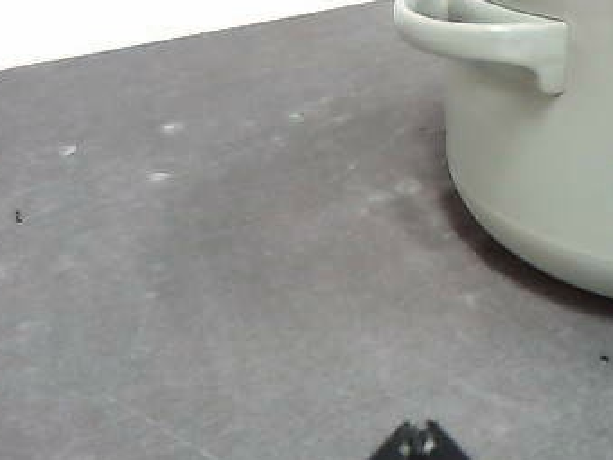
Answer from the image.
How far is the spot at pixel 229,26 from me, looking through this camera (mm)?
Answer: 761 mm
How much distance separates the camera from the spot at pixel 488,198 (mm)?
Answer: 334 mm
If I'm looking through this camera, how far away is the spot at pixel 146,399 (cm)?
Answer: 32.2 cm
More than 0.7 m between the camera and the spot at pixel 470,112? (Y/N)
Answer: N
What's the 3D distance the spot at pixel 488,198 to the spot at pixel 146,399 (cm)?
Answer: 15.8 cm
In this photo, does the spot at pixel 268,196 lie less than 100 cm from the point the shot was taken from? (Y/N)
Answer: Y
